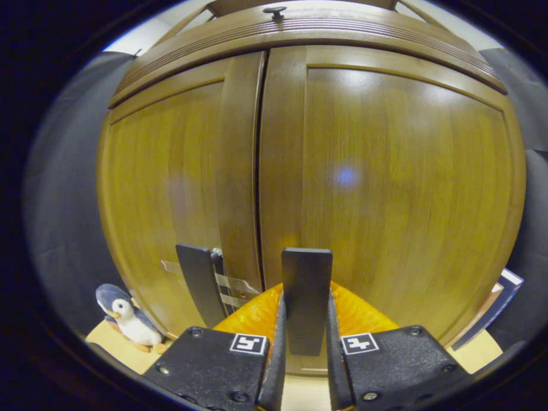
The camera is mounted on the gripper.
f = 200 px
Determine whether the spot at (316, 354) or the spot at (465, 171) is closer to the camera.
the spot at (465, 171)
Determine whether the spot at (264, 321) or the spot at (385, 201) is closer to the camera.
the spot at (264, 321)
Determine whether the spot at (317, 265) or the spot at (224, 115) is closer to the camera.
the spot at (317, 265)
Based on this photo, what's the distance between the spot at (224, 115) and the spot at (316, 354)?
approximately 24.1 centimeters
